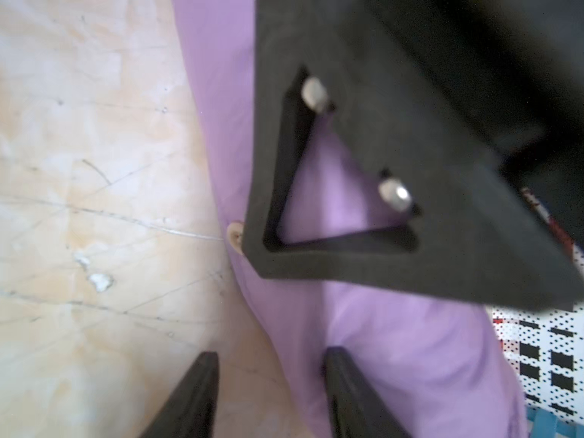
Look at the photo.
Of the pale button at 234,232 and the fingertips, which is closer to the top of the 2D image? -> The pale button at 234,232.
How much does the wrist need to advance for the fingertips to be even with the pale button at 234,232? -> Approximately 2.9 cm.
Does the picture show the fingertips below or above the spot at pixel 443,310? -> Below.
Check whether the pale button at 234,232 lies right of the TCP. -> no
